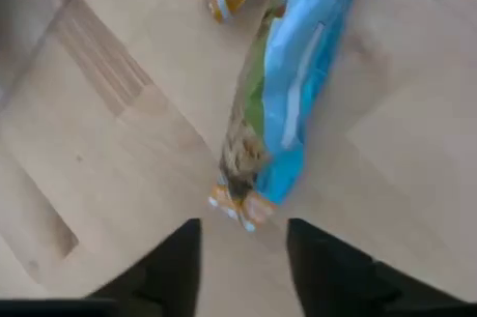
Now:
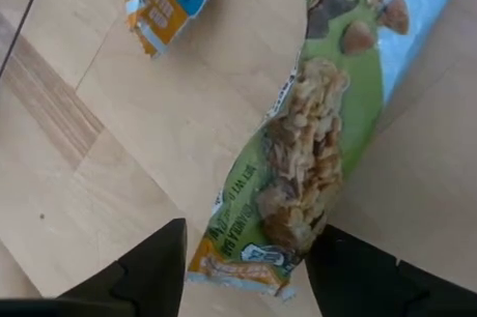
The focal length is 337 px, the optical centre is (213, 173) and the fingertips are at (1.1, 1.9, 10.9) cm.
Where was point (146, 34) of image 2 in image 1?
[219, 3]
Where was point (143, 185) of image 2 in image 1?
[181, 131]
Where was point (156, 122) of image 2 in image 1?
[201, 79]
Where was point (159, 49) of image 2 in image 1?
[224, 14]
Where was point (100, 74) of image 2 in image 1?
[152, 34]
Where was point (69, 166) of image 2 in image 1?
[112, 113]
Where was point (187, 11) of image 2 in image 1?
out of view
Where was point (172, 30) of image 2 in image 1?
[238, 2]
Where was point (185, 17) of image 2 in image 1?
out of view
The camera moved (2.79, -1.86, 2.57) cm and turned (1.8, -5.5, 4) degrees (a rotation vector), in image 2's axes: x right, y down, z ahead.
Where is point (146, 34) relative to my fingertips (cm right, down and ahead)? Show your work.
Match in image 1: (219, 3)
Lens distortion: small
With the camera's turn undone = (219, 3) rotated by (-1.8, 5.5, -4) degrees = (240, 14)
Shift in x = 240 − 146 = 94 px
Pixels from centre = 240 − 213 = 27 px
Depth = (focal length × move right − pixels from centre × move ahead) / shift = (337 × 2.79 − 27 × 2.57) / 94 = (940.23 − 69.39) / 94 = 870.84 / 94 = 9.3 cm
Right of the camera = (x − centre x) × depth / focal length = (146 − 213) × 9.3 / 337 = -1.8 cm
Down from the camera = (y − centre y) × depth / focal length = (34 − 173) × 9.3 / 337 = -3.8 cm
From the fingertips = (right, down, depth) − fingertips = (-1.8, -3.8, 9.3) − (1.1, 1.9, 10.9) = (-2.9, -5.7, -1.6) cm
Between the fingers? no
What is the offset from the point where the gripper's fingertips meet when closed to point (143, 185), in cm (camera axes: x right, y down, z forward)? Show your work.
Match in image 1: (181, 131)
Lens distortion: small
With the camera's turn undone = (181, 131) rotated by (-1.8, 5.5, -4) degrees = (211, 143)
Shift in x = 211 − 143 = 68 px
Pixels from centre = 211 − 213 = -2 px
Depth = (focal length × move right − pixels from centre × move ahead) / shift = (337 × 2.79 − (-2) × 2.57) / 68 = (940.23 − (-5.14)) / 68 = 945.37 / 68 = 13.9 cm
Right of the camera = (x − centre x) × depth / focal length = (143 − 213) × 13.9 / 337 = -2.9 cm
Down from the camera = (y − centre y) × depth / focal length = (185 − 173) × 13.9 / 337 = 0.5 cm
From the fingertips = (right, down, depth) − fingertips = (-2.9, 0.5, 13.9) − (1.1, 1.9, 10.9) = (-4.0, -1.4, 3.0) cm
Between the fingers? no
